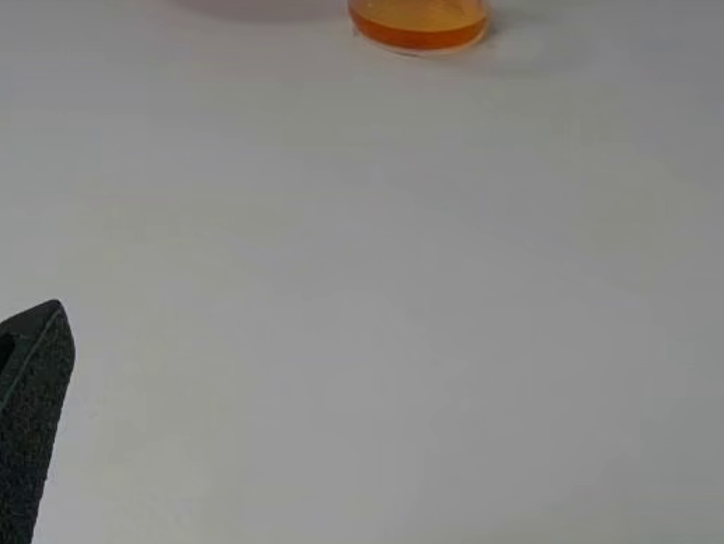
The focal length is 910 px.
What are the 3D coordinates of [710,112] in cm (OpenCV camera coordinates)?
(16.5, -7.4, 43.6)

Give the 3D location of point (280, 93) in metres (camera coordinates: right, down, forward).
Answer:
(-0.038, -0.083, 0.435)

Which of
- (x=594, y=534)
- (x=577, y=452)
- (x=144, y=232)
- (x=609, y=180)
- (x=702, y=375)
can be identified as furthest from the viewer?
(x=609, y=180)

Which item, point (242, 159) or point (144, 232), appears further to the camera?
point (242, 159)

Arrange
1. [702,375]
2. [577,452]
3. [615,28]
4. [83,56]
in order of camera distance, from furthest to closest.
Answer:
[615,28] > [83,56] > [702,375] > [577,452]

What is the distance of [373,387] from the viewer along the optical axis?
0.29 metres

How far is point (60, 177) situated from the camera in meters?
0.38

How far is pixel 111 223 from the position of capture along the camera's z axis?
351mm

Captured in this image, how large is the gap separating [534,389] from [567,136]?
163 mm

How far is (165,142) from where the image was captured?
398 mm

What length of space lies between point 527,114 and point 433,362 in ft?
0.57

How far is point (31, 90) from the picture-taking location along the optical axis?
0.43 m

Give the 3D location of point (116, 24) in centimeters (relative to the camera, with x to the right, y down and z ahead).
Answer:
(-12.8, -12.8, 48.5)

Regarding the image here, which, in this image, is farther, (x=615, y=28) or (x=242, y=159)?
(x=615, y=28)

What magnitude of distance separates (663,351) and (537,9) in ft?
0.89

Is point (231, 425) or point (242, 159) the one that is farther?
point (242, 159)

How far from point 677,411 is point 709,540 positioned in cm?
4.9

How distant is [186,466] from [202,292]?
7.9cm

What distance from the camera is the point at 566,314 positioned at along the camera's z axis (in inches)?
12.60

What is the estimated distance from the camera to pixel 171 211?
14.14 inches

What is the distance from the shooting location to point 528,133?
16.38 inches

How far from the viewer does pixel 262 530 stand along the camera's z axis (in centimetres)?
24.4

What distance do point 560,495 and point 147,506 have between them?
0.12 m
